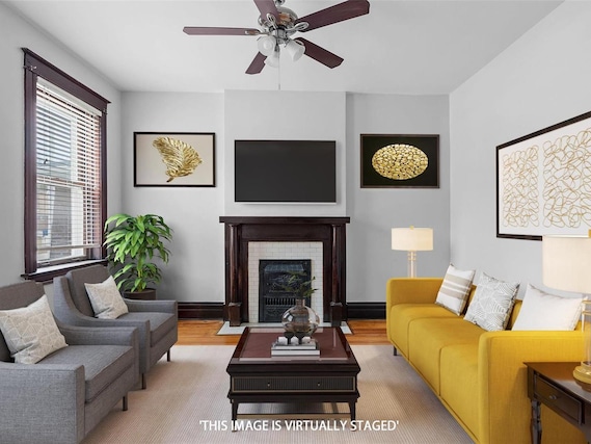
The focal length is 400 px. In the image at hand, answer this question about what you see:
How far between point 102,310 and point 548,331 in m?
3.13

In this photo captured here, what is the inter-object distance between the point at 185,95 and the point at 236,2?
2411 mm

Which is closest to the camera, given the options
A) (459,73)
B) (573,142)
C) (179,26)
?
(573,142)

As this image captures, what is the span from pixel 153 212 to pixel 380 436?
3.95 metres

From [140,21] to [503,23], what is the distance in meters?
3.01

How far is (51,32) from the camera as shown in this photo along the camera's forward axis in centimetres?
356

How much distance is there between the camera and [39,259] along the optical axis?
3642mm

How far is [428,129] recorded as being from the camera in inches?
208

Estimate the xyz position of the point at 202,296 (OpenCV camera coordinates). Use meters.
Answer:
(-1.22, 0.98, 5.26)

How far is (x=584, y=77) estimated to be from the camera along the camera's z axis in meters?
2.77

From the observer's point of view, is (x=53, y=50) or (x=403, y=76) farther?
(x=403, y=76)

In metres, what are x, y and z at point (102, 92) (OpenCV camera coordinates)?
(-2.26, -1.52, 4.70)

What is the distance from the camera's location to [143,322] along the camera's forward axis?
10.1ft

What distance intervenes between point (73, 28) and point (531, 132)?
4.04 meters

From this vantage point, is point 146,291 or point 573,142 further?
point 146,291

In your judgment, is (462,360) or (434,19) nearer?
(462,360)

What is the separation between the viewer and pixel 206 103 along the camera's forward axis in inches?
206

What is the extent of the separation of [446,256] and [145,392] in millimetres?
3932

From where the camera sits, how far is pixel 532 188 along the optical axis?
3398 millimetres

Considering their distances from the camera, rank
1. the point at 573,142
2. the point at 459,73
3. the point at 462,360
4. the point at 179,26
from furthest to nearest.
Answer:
the point at 459,73, the point at 179,26, the point at 573,142, the point at 462,360

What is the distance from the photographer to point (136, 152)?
17.2ft

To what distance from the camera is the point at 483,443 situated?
2.00 meters

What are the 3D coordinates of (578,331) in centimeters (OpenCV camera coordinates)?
(150, 58, 212)
